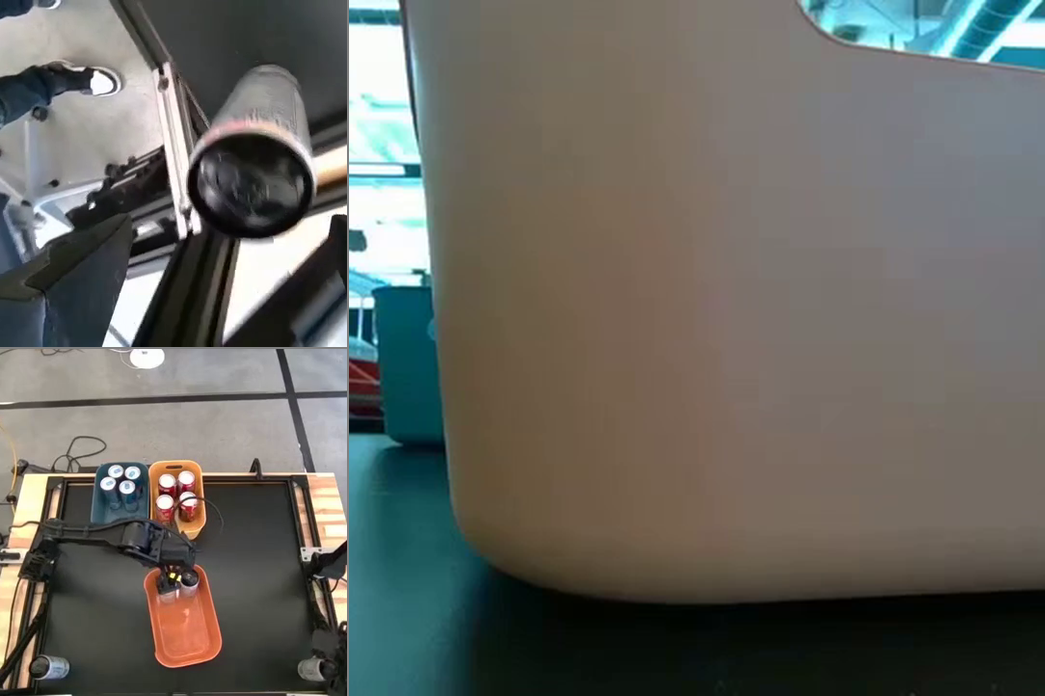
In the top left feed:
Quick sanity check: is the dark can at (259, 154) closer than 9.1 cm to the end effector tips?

Yes.

